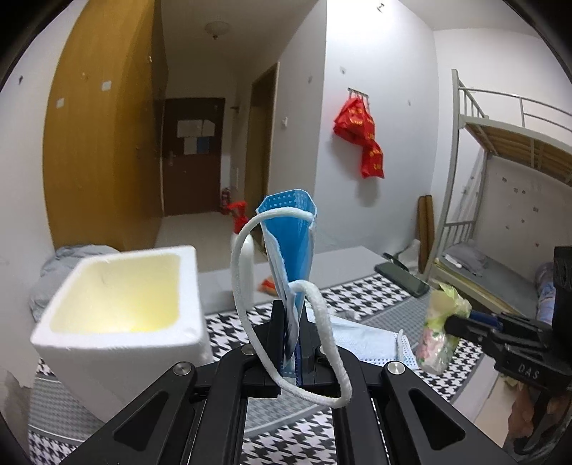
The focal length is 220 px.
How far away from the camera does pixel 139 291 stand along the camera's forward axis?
0.251 meters

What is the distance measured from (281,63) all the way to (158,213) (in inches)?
101.64

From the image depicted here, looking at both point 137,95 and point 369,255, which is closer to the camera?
point 369,255

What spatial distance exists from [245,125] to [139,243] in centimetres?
205.6

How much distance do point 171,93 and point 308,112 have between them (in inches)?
113.67

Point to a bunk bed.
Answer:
[519,142]

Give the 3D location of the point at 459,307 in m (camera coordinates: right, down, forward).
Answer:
(0.153, 0.052, 0.147)

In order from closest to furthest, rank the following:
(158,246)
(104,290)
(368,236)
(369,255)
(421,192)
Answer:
1. (104,290)
2. (369,255)
3. (368,236)
4. (421,192)
5. (158,246)

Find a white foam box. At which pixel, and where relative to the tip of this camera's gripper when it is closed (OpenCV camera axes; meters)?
(118, 308), offset (-0.245, 0.051, 0.111)

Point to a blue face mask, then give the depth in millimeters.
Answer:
[290,243], 87 millimeters

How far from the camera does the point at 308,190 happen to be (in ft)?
4.970

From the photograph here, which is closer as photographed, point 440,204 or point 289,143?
point 289,143

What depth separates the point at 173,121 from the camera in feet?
9.265

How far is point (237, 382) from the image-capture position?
0.061m

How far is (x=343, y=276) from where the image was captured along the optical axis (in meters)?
0.557

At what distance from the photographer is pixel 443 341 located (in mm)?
145

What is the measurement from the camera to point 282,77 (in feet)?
5.265

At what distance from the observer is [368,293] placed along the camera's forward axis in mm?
491

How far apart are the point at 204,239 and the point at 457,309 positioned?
9.098ft

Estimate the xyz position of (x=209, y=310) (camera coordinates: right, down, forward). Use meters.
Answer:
(-0.152, 0.120, 0.400)
